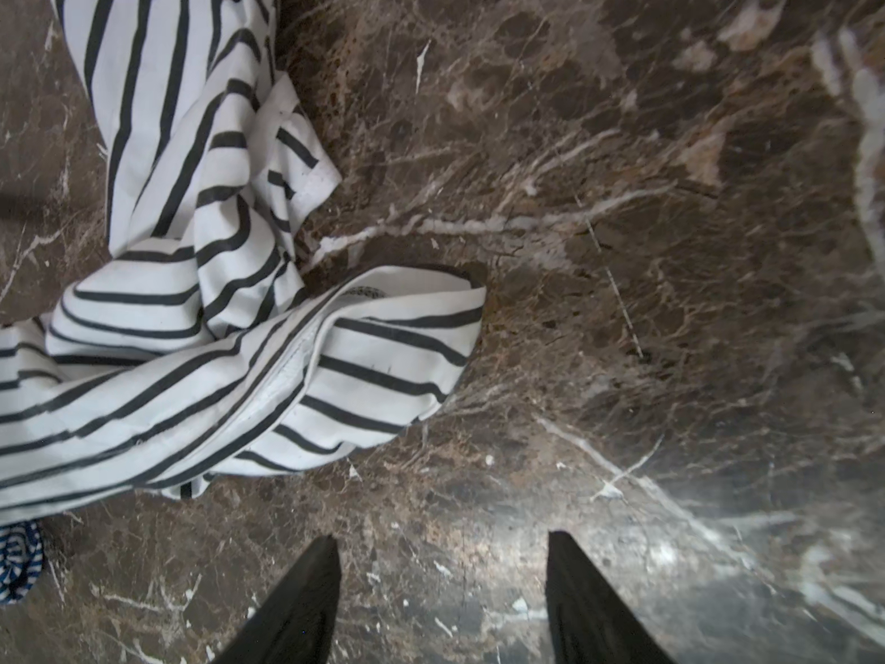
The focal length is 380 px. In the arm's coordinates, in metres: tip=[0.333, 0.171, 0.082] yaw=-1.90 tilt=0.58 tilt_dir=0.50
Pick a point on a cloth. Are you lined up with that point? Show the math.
Cloth: at (188, 371)
Where the gripper would land: (515, 458)
Error right in the image ≈ -0.141 m
Error up in the image ≈ 0.028 m
Image right, in the arm's axes = (cos(yaw), sin(yaw)) = (cos(-1.90), sin(-1.90)) = (-0.323, -0.946)
Image up, in the arm's axes = (-sin(yaw), cos(yaw)) = (0.946, -0.323)
Move = error right × image right + error up × image up = -0.141 × (-0.323, -0.946) + 0.028 × (0.946, -0.323) = (0.072, 0.124) m
Goal = tip + move = (0.333, 0.171) + (0.072, 0.124) = (0.405, 0.295) m
Distance to move = √(0.072² + 0.124²) = 0.143 m
Lined up (within 0.02 m)? 0.143 ≥ 0.02, so no
